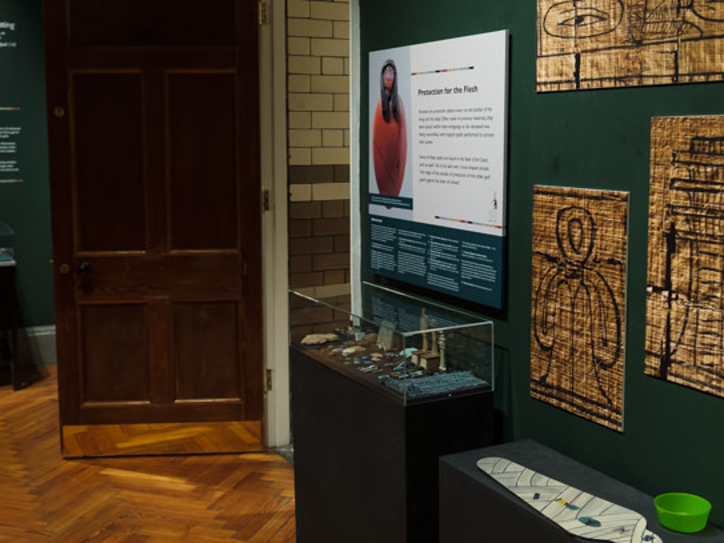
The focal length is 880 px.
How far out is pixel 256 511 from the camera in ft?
12.7

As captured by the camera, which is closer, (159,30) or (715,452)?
(715,452)

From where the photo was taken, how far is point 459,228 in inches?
111

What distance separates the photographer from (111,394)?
458 centimetres

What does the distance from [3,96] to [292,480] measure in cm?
341

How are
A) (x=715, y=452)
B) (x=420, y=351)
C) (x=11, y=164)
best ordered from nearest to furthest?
(x=715, y=452) → (x=420, y=351) → (x=11, y=164)

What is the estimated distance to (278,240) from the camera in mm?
4478

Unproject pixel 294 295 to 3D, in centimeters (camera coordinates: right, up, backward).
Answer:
(-24, -8, -312)

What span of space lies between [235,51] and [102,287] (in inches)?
53.2

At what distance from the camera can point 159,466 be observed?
14.6 feet

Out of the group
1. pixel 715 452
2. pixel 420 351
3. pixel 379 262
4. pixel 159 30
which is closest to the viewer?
pixel 715 452

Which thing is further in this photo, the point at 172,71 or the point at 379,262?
the point at 172,71

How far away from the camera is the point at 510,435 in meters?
2.70

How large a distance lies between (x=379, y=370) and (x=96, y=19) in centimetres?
255

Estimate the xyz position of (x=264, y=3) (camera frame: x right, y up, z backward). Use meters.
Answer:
(-0.47, 1.31, -4.27)

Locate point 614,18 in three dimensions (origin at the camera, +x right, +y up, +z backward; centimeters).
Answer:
(62, 63, -215)

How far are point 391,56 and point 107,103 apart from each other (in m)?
1.81

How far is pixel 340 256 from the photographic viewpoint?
194 inches

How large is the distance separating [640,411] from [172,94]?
296cm

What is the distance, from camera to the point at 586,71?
88.9 inches

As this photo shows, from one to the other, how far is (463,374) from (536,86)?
34.6 inches

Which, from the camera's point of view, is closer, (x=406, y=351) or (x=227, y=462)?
(x=406, y=351)

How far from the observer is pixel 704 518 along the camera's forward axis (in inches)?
75.9
